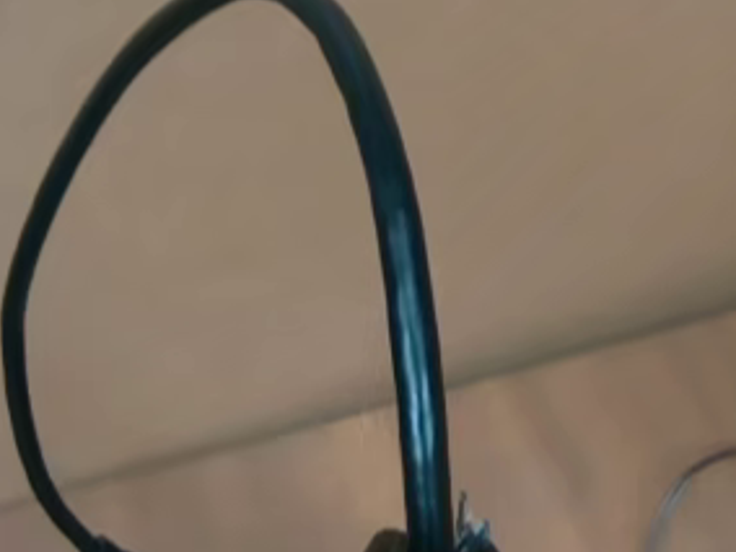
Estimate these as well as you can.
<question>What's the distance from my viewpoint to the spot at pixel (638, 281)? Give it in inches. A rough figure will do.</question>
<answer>25 inches</answer>
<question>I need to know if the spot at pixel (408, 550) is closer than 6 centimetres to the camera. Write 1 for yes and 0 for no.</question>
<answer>0</answer>
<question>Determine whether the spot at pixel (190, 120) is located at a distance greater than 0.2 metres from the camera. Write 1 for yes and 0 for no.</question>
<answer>1</answer>
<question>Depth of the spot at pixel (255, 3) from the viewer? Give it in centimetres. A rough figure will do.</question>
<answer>33 centimetres</answer>
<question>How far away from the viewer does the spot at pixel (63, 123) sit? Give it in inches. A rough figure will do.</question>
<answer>14 inches</answer>
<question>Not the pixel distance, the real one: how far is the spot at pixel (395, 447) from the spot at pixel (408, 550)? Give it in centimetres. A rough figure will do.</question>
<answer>53 centimetres</answer>
